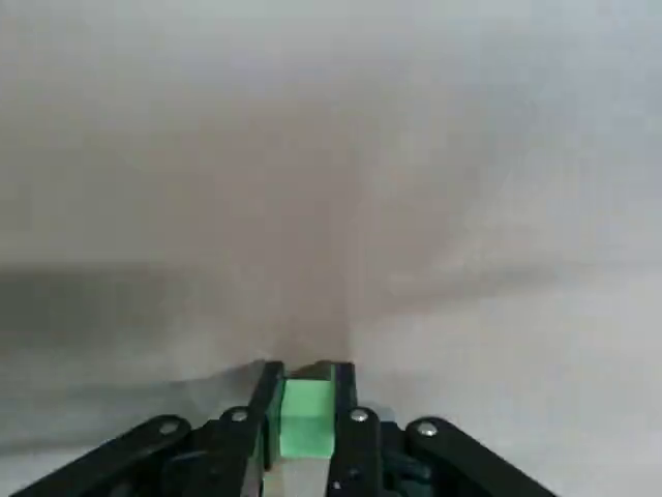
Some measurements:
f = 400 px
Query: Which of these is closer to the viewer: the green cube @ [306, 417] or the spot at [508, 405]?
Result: green cube @ [306, 417]
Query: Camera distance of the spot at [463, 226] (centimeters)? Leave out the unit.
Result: 14.4
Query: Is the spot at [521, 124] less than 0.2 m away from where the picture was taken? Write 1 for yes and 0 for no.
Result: 1
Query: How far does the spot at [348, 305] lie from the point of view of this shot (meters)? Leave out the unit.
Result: 0.154
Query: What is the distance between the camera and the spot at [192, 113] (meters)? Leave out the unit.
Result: 0.131
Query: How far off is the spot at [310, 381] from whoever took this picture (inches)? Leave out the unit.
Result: 5.7
